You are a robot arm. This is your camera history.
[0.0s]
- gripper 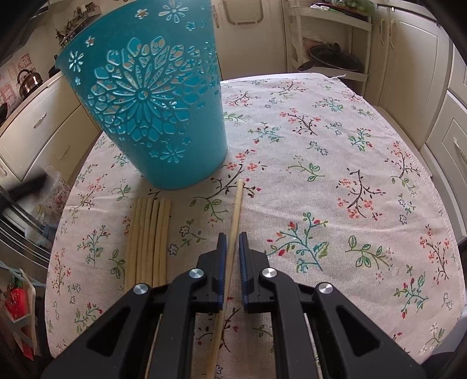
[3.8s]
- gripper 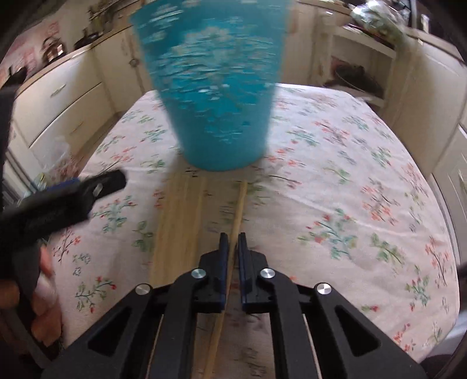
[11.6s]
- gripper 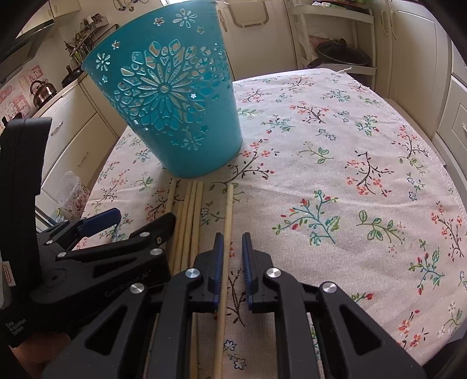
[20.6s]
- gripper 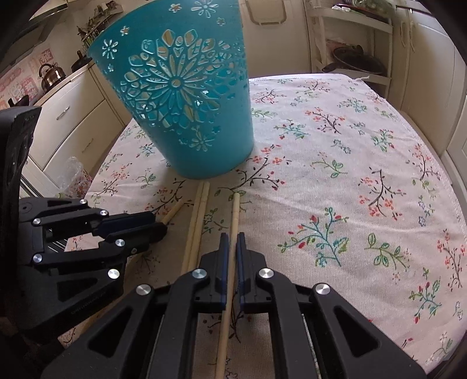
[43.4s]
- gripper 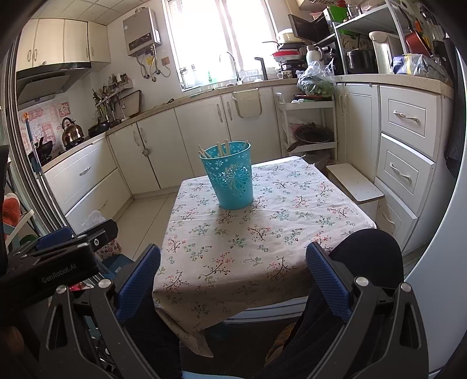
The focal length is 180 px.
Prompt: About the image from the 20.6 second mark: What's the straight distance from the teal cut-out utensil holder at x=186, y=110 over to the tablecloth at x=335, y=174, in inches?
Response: 5.3 in.

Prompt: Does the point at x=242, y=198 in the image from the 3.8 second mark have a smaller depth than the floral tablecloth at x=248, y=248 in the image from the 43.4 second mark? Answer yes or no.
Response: Yes.

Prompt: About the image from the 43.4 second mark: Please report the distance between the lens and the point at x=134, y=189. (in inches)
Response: 63.5 in.

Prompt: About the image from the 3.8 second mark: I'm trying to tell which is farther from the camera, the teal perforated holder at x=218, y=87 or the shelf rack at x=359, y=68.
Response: The shelf rack.

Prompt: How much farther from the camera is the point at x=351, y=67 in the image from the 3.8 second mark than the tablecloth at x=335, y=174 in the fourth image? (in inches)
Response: 17.8 in.

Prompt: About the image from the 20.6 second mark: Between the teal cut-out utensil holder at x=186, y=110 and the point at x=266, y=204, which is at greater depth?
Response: The point at x=266, y=204.

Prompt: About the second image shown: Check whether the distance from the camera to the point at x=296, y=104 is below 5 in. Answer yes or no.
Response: No.

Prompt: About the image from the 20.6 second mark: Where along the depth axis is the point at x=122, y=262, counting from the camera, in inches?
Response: 3.5 in.

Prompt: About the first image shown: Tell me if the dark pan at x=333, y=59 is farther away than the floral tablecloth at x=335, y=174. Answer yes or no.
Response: Yes.

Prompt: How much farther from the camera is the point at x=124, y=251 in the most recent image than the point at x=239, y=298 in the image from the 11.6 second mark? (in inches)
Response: 37.7 in.

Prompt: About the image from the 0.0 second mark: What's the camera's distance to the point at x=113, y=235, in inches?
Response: 5.9 in.

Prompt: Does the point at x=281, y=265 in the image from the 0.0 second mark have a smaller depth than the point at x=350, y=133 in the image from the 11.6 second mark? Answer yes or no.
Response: Yes.

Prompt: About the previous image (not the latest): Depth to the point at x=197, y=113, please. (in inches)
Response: 4.6 in.

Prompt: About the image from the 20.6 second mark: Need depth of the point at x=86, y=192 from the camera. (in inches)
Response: 29.8 in.

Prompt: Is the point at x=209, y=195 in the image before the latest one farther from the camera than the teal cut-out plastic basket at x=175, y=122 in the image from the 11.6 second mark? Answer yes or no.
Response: Yes.

